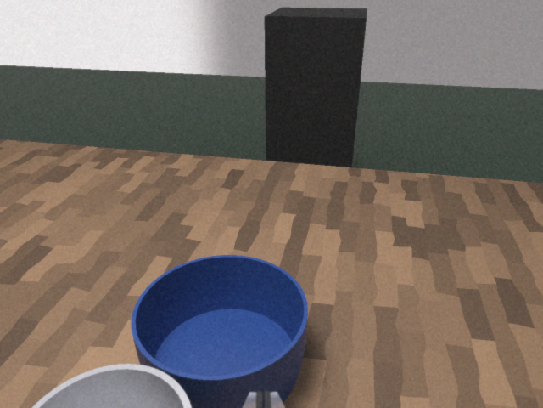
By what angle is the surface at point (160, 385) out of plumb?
0°.

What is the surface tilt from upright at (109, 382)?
0°.

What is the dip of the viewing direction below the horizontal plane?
29°.

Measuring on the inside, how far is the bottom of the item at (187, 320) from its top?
5.3 centimetres.

